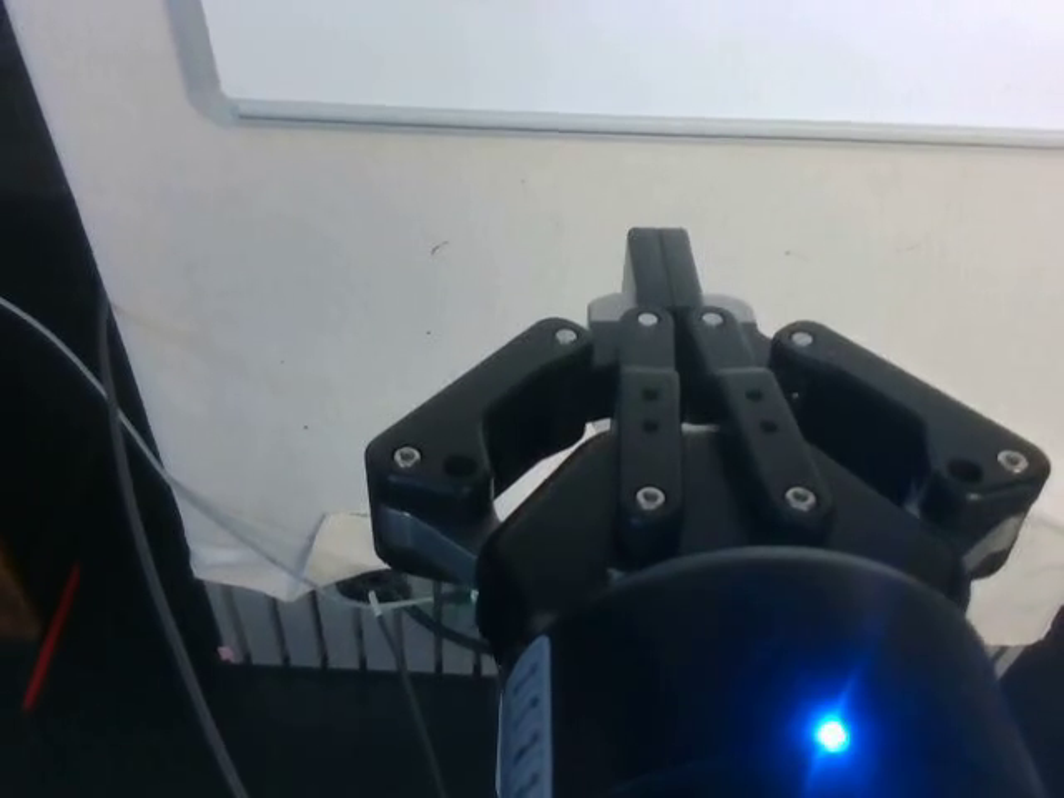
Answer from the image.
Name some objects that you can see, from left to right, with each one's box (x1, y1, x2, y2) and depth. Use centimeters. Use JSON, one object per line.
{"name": "red stick", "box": [22, 562, 80, 713], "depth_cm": 109.1}
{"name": "whiteboard", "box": [171, 0, 1064, 145], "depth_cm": 53.8}

